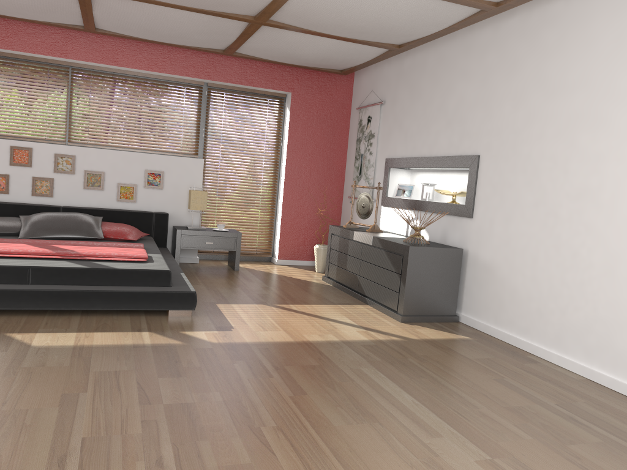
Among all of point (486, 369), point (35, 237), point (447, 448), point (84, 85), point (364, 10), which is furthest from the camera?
point (84, 85)

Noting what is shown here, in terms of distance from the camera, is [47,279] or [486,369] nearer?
[486,369]

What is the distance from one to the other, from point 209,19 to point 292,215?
2669 millimetres

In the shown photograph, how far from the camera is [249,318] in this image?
398 cm

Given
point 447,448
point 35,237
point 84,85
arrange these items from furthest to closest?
point 84,85
point 35,237
point 447,448

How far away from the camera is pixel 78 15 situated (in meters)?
4.97

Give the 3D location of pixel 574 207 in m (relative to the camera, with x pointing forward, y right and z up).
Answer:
(3.45, 1.66, 0.18)

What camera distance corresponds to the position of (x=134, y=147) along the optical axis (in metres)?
6.17

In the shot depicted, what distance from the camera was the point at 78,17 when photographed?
5.04 meters

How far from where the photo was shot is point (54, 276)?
367 cm

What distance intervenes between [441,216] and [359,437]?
261 centimetres

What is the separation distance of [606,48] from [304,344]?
102 inches

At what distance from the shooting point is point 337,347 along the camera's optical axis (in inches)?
136

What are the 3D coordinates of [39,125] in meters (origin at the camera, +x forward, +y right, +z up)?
(5.82, -2.94, 1.18)

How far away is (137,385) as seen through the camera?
2.56 m

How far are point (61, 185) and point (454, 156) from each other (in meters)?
4.00

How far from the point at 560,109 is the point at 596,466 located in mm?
2324

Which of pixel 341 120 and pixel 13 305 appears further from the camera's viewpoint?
pixel 341 120

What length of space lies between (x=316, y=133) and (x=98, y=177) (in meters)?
2.58

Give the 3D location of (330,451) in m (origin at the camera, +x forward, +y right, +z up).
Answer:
(2.08, 0.06, -0.83)

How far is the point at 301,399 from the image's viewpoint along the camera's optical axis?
8.40 ft

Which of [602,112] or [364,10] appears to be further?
[364,10]

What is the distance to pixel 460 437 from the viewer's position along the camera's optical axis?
91.0 inches
